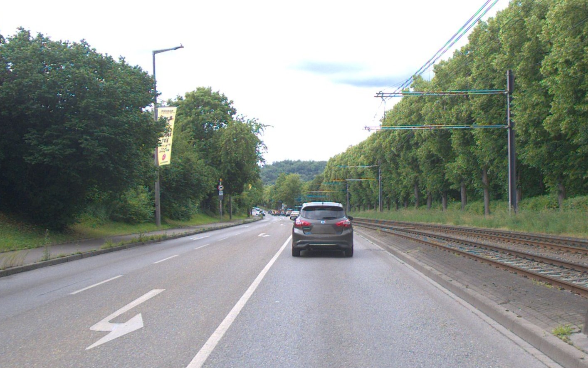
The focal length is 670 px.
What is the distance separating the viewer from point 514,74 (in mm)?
37013

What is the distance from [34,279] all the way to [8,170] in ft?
55.3

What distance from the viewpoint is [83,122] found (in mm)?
26278

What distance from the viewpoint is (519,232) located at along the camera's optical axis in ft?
96.3

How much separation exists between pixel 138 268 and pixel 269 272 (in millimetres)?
3931

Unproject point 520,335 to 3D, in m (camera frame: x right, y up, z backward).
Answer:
(2.59, -1.65, -7.49)

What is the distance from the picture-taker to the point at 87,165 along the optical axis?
88.8 ft

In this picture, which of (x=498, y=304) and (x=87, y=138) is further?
(x=87, y=138)

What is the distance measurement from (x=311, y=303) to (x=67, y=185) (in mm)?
22096

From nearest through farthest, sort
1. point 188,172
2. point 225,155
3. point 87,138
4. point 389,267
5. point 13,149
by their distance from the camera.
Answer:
point 389,267 < point 87,138 < point 13,149 < point 188,172 < point 225,155

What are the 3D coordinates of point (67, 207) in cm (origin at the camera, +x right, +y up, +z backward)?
(-965, -98, -2946)

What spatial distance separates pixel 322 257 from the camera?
18.7 metres

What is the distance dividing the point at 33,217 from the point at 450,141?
40544 millimetres

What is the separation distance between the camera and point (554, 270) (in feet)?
47.7

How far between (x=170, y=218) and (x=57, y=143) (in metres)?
29.6

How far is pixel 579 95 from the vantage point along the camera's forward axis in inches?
1132

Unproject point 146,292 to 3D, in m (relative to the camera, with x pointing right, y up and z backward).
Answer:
(-2.47, -1.74, -11.46)

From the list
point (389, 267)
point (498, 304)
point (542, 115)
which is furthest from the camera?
point (542, 115)

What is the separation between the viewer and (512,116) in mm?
40371

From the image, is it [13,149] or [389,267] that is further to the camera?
[13,149]

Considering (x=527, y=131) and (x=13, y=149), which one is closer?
(x=13, y=149)

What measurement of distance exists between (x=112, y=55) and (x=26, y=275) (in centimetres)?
1479

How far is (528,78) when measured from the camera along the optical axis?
35.6 m
